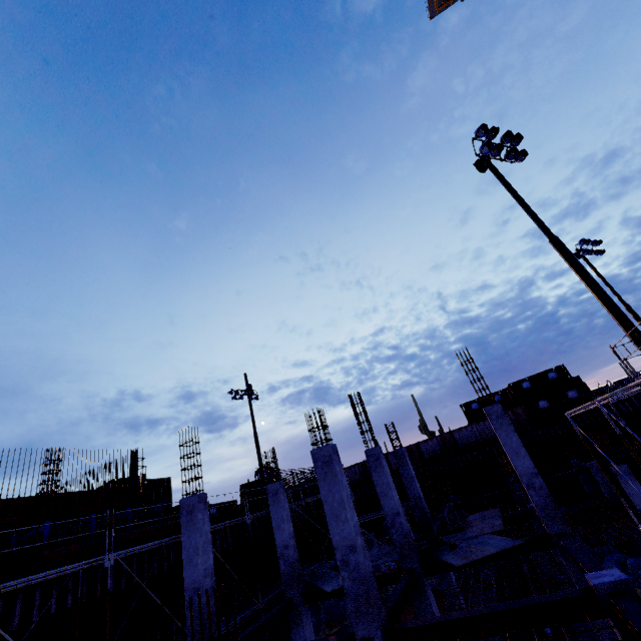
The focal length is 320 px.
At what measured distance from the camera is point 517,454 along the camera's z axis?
1120cm

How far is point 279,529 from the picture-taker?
13789mm

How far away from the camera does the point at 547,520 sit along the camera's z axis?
405 inches

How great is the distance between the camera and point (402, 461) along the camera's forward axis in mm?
17219

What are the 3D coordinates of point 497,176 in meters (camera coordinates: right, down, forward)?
(8.06, -6.55, 14.62)

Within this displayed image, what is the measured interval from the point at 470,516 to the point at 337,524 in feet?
42.1

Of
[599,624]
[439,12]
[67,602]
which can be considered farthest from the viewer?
[439,12]

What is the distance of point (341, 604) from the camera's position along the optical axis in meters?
17.9

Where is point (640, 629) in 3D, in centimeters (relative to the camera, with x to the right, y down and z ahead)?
(468, 452, 469)

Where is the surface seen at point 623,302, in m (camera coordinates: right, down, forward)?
(22.85, -1.32, 24.17)

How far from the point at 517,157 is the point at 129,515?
2548cm

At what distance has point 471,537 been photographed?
12766mm

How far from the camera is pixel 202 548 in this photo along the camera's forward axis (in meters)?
9.83

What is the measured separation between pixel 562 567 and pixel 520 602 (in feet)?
32.9

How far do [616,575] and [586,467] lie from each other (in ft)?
67.0

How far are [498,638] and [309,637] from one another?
805cm

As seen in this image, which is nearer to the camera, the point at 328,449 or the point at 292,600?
the point at 328,449

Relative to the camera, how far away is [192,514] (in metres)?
10.1

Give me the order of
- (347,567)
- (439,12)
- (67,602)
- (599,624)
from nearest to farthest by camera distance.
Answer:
1. (347,567)
2. (599,624)
3. (67,602)
4. (439,12)

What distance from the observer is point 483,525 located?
557 inches

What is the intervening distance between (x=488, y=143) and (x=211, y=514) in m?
40.0

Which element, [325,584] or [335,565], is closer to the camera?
[325,584]

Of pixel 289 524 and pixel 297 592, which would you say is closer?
pixel 297 592
